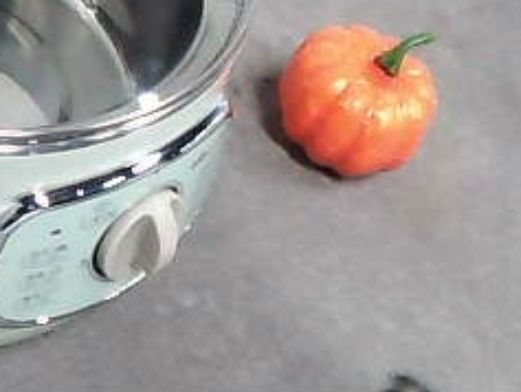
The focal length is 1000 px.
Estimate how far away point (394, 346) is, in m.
0.46
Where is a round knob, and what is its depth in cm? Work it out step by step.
Position in the image: (137, 243)
Edge pixels: (97, 270), (178, 216)
Apparent size = √((178 - 97)² + (270 - 216)²) = 97 px
True size ≈ 3.3 cm
Depth = focal length × true size / apparent size = 1000 × 3.3 / 97 = 34.0 cm
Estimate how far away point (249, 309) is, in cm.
45.3
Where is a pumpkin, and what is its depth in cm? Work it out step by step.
Position in the image: (357, 98)
Edge pixels: (280, 100), (436, 100)
Apparent size = 436 - 280 = 156 px
True size ≈ 8.0 cm
Depth = focal length × true size / apparent size = 1000 × 8.0 / 156 = 51.3 cm
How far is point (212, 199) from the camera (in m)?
0.49
